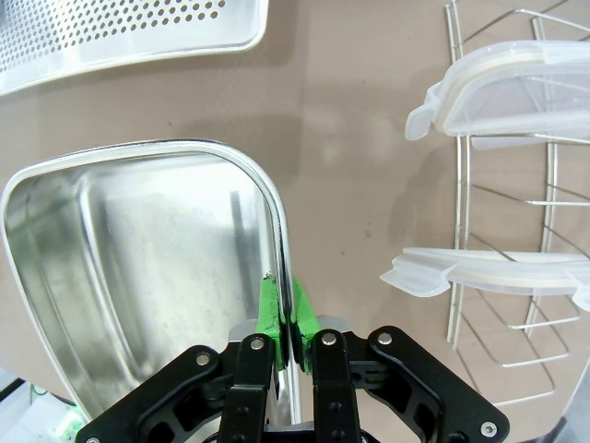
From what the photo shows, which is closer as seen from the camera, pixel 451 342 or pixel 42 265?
pixel 42 265

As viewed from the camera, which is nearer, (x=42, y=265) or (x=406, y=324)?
(x=42, y=265)

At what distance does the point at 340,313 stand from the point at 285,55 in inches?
8.76

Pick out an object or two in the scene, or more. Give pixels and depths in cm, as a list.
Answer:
- perforated steel tray (112, 31): 24.7 cm

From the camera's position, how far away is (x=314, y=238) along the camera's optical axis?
0.901ft

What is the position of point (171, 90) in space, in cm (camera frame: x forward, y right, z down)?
(27.5, -11.7, -12.4)

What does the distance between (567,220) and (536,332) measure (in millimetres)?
109

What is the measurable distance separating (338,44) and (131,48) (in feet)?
0.612

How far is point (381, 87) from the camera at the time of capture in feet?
0.795

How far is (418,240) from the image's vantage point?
10.19 inches

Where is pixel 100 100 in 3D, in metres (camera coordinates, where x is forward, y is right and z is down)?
(0.294, -0.211, -0.133)

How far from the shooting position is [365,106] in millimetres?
248

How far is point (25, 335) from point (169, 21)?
0.509 meters

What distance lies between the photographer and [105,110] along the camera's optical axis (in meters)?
0.295

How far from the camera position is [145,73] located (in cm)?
27.7

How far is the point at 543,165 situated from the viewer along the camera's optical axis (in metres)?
0.227

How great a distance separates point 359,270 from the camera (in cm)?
27.2
